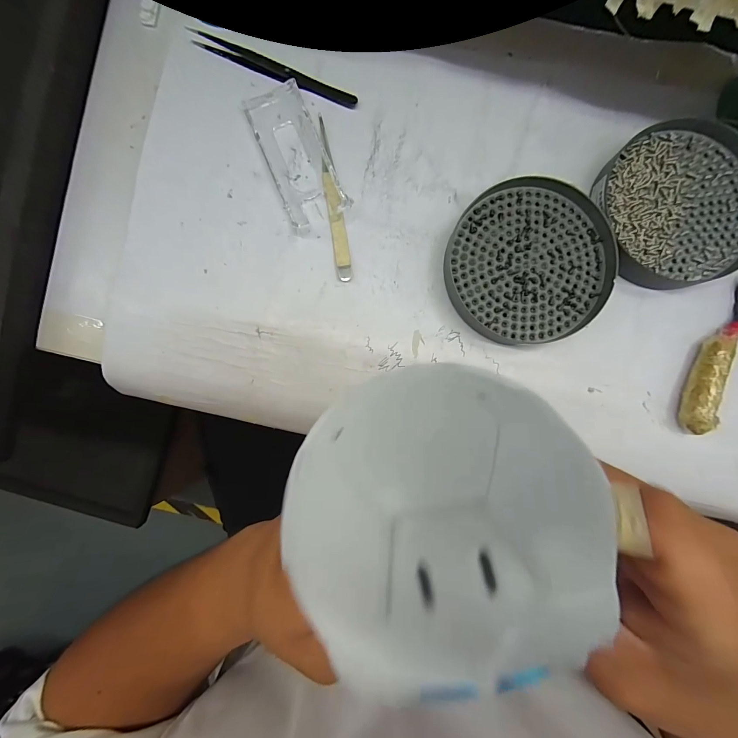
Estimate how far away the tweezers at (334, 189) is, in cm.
24.4
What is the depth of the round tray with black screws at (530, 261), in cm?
23.4
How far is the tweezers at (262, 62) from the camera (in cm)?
24.6
